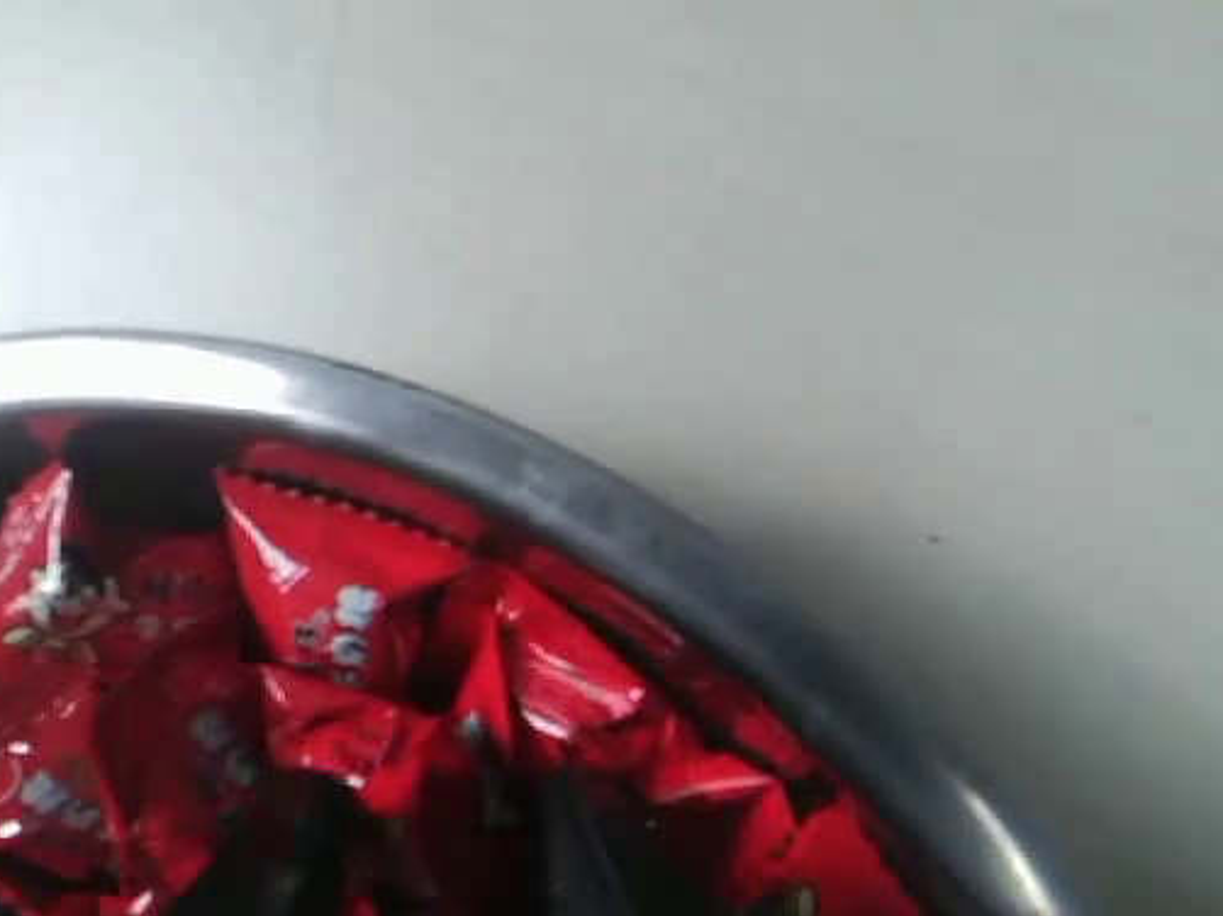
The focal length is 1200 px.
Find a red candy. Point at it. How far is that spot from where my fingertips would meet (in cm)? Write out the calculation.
Where the fingertips would meet: at (441, 853), depth: about 12.0 cm
Red candy: at (334, 578), depth: about 13.1 cm
Forward = object depth - fingertip depth = 13.1 - 12.0 = 1.1 cm
Right of the fingertips: about -1.2 cm
Down from the fingertips: about -2.7 cm
Total distance = sqrt(forward^2 + right^2 + down^2) = sqrt(1.1^2 + (-1.2)^2 + (-2.7)^2) = 3.2 cm
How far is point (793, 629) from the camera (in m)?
0.10
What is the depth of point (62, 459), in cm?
13.5
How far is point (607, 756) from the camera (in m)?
0.12
